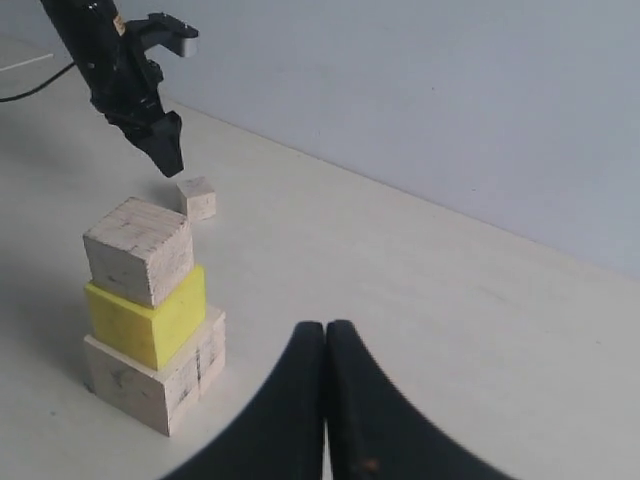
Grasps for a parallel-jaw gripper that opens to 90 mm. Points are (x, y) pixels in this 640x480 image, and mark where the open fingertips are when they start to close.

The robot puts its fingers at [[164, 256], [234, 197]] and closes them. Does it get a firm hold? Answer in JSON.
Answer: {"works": false, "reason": "finger_hits_object"}

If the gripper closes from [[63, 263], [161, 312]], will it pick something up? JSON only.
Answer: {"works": true}

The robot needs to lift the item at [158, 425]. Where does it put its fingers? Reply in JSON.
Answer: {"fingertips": [[72, 262], [206, 244]]}

